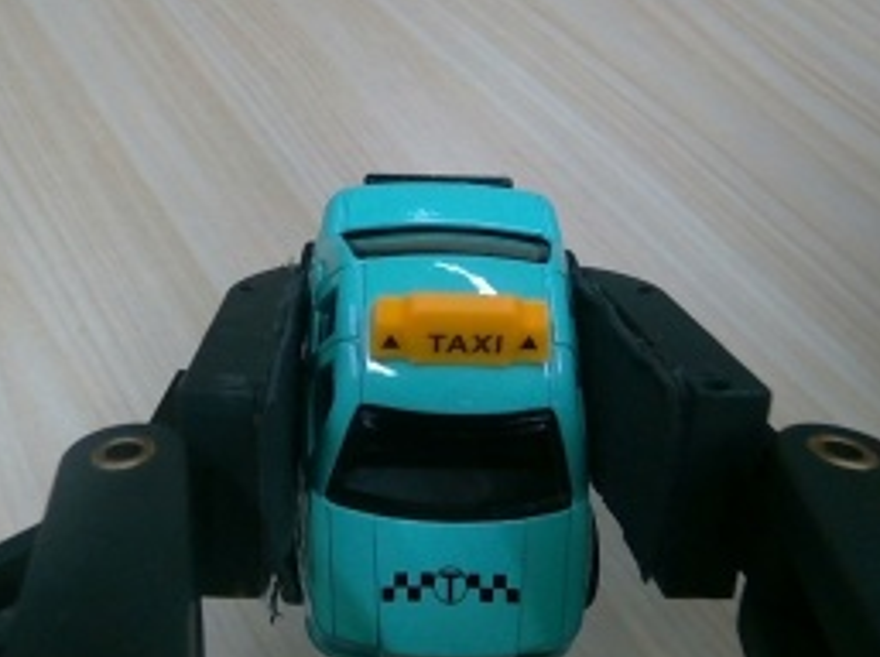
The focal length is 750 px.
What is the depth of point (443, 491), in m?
0.074
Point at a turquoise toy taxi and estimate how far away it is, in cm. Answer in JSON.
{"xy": [443, 429], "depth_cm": 7.3}
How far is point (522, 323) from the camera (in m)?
0.073
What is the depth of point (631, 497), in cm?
7.5
